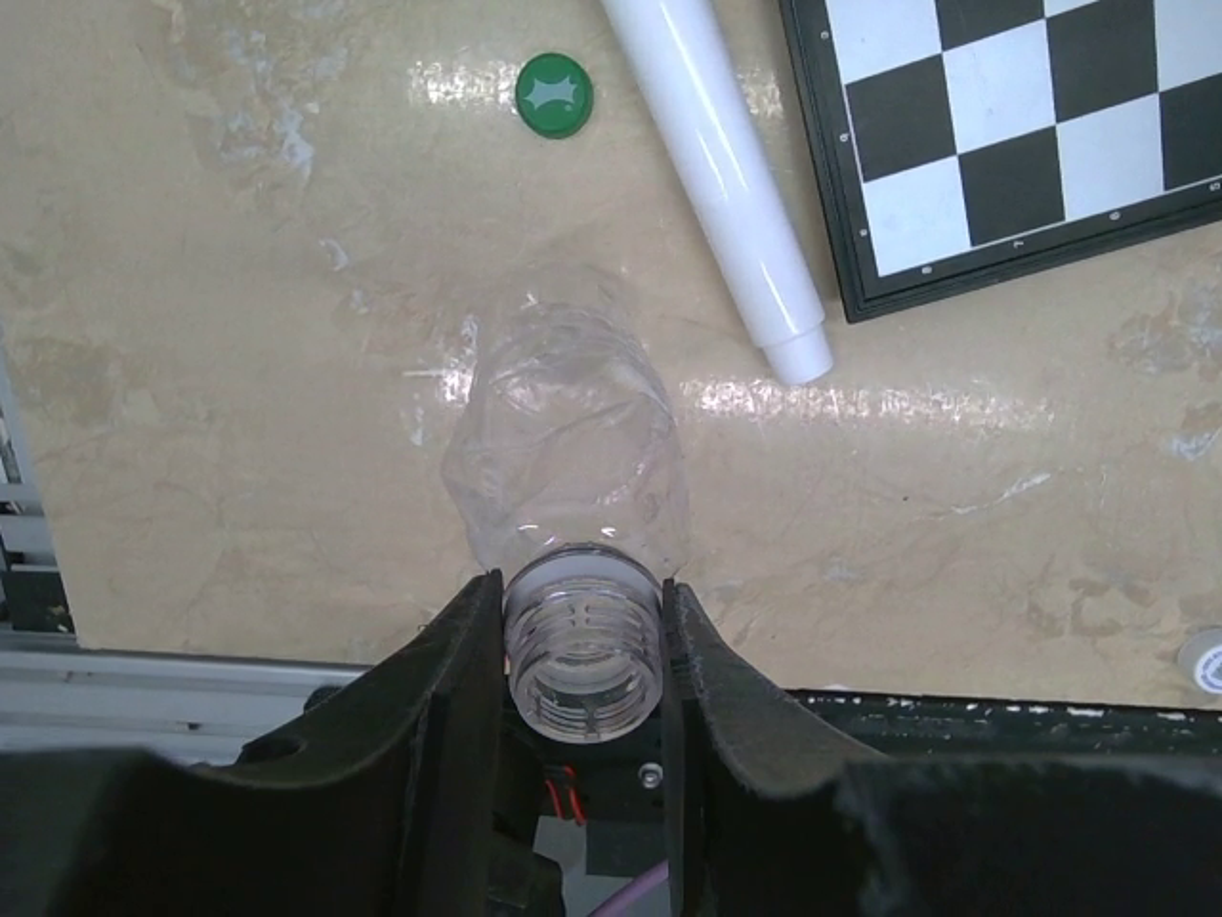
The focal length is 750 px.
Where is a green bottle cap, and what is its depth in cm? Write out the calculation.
Location: (554, 94)
Edges: (525, 67), (583, 125)
Span in pixels = sqrt((583 - 525)**2 + (125 - 67)**2) = 82 px
Physical span ~ 3.0 cm
Distance = focal length * physical span / span in pixels = 750 * 3.0 / 82 = 27.4 cm
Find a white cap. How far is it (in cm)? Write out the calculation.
Location: (799, 362)
Edges: (774, 370), (828, 348)
Span in pixels = sqrt((828 - 774)**2 + (370 - 348)**2) = 58 px
Physical span ~ 2.3 cm
Distance = focal length * physical span / span in pixels = 750 * 2.3 / 58 = 29.7 cm
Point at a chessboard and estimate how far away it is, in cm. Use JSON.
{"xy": [999, 138], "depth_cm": 27.2}
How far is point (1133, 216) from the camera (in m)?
0.279
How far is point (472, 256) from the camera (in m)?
0.318
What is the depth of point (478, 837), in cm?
9.5
